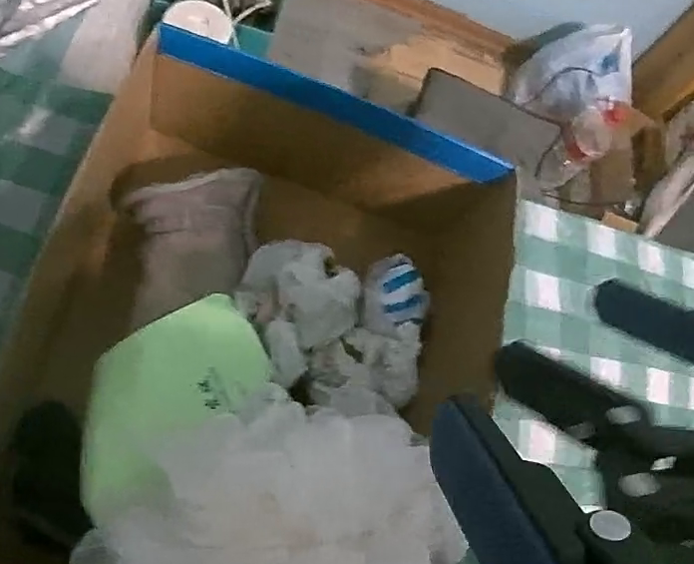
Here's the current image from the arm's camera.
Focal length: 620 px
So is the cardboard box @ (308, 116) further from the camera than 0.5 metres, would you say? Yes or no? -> No.
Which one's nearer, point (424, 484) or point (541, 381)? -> It's point (541, 381).
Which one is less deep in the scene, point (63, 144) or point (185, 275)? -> That would be point (185, 275).
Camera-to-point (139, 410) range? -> That's 0.279 metres.
